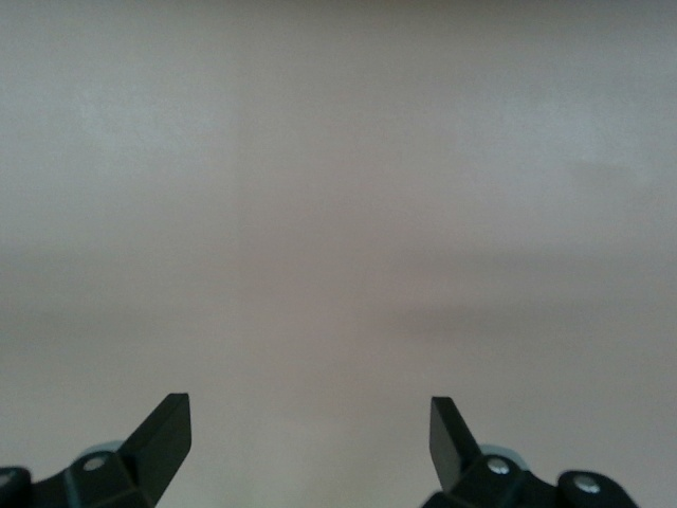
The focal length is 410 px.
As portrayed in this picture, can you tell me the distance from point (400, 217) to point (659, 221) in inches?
14.94

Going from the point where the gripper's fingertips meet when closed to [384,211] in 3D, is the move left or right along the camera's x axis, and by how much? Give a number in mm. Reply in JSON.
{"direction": "right", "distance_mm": 71}

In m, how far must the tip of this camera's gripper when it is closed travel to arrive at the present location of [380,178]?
0.431

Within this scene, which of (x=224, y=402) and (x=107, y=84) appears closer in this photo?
(x=107, y=84)

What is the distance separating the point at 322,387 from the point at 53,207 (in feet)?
1.477

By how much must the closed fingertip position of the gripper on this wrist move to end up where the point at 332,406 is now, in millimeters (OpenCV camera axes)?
(-2, 171, 459)

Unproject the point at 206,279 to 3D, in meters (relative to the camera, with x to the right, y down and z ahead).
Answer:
(-0.189, 0.034, 0.575)

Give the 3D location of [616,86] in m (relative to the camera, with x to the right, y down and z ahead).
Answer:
(0.370, -0.228, 0.546)

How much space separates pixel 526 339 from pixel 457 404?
14.5 centimetres

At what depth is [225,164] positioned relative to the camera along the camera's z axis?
54.4 cm

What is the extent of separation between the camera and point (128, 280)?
57.0 centimetres

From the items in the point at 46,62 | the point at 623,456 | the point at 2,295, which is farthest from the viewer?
the point at 623,456

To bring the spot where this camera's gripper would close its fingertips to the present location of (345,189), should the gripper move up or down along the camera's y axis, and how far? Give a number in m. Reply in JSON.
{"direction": "up", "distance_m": 0.149}

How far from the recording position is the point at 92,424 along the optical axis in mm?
612

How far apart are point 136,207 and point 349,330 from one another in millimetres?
340

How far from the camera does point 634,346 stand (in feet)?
2.052

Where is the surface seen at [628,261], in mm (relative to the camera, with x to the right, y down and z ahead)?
(424, 9, 598)

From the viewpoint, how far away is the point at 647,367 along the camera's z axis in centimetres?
63.4

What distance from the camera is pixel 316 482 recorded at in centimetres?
64.8

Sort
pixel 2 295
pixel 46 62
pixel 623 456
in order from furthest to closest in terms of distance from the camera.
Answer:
pixel 623 456
pixel 2 295
pixel 46 62

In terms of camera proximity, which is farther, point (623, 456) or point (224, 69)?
point (623, 456)

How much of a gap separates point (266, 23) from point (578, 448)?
0.784 meters

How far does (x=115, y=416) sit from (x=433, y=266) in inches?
20.61

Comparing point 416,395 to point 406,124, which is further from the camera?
point 416,395

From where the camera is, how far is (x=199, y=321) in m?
0.587

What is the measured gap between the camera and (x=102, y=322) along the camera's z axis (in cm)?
58.1

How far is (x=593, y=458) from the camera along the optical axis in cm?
66.3
